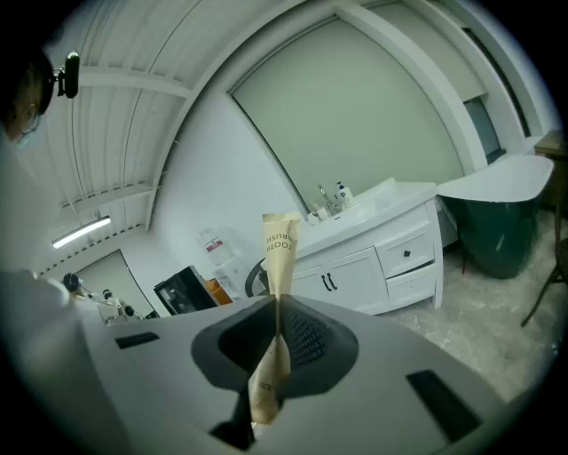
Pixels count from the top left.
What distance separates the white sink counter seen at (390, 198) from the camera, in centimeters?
61.9cm.
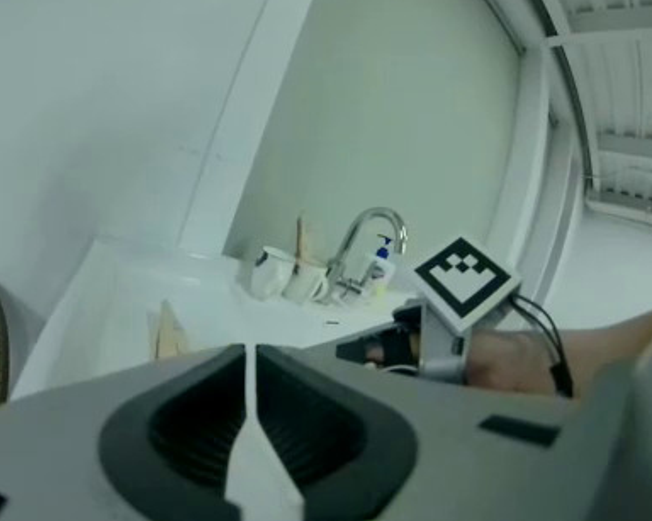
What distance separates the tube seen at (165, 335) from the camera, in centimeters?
24.9cm.
